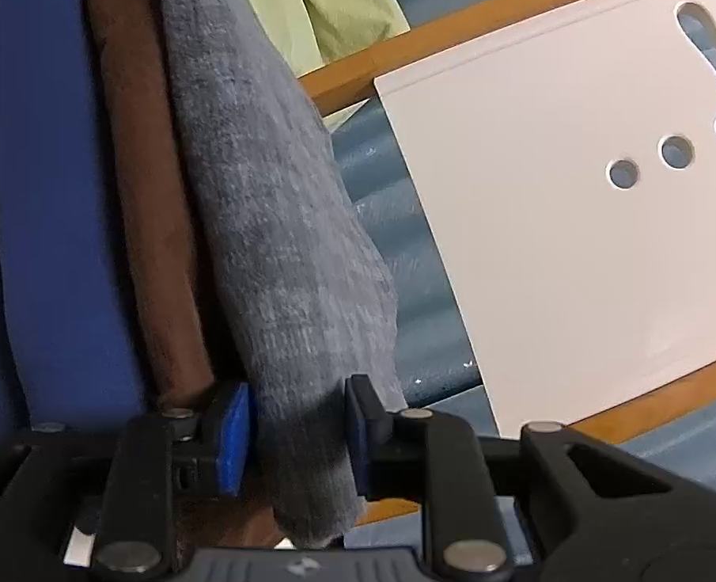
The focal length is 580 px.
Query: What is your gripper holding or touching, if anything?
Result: A piece of grey fabric is between the gripper's fingers.
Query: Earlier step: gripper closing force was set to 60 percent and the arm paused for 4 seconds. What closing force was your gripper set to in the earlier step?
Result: 60 percent
Query: Tell me whether the white board seen at (617, 225) is closer to the camera than the brown cloth seen at (134, 146).
Result: no
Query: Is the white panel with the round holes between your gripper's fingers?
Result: No, it isn't.
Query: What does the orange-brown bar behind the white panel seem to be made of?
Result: It seems to be made of wood.
